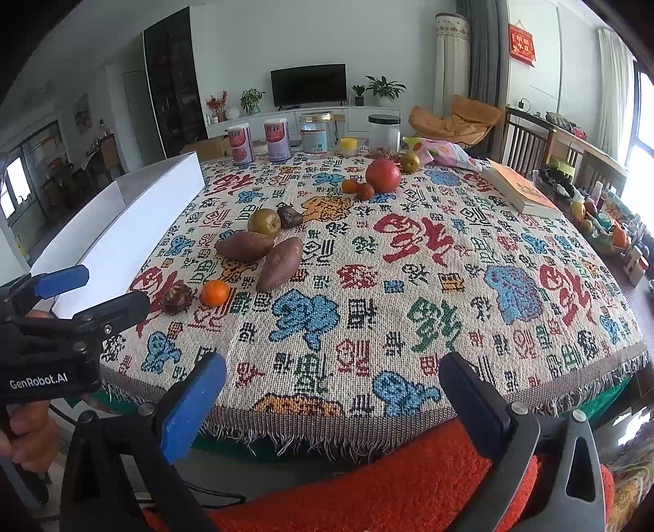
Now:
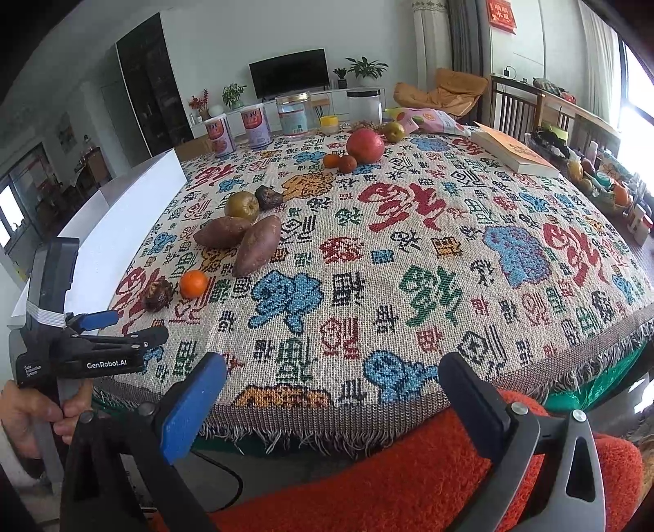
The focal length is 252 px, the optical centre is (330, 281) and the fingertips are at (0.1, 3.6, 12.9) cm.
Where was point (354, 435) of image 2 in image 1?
[360, 442]
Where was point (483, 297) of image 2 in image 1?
[479, 331]
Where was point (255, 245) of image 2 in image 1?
[279, 265]
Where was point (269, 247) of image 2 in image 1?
[292, 267]
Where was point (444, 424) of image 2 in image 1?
[439, 436]
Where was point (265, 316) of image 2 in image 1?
[285, 331]
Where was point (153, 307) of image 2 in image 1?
[171, 310]
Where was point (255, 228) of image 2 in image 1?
[279, 248]
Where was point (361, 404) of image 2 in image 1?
[369, 415]
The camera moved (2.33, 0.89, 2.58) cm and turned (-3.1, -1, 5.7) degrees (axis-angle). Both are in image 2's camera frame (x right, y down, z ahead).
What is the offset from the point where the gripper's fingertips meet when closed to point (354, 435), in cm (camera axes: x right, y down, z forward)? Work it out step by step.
Same point in image 1: (360, 442)
Lens distortion: too large to triangulate
Depth ≈ 15.9 cm
Right of the camera ≈ 1.8 cm
Down from the camera ≈ 11.2 cm
Offset = (right, down, depth) − fingertips = (1.8, 11.2, 15.9) − (0.1, 3.6, 12.9) = (1.7, 7.6, 3.0) cm
Would closing now pinch that exact spot? no
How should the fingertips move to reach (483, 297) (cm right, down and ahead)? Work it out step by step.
Same point in image 1: (479, 331)
Lens distortion: too large to triangulate
Depth ≈ 20.6 cm
Right of the camera ≈ 14.4 cm
Down from the camera ≈ 1.5 cm
Offset = (right, down, depth) − fingertips = (14.4, 1.5, 20.6) − (0.1, 3.6, 12.9) = (14.3, -2.1, 7.7) cm
Would closing now pinch that exact spot? no
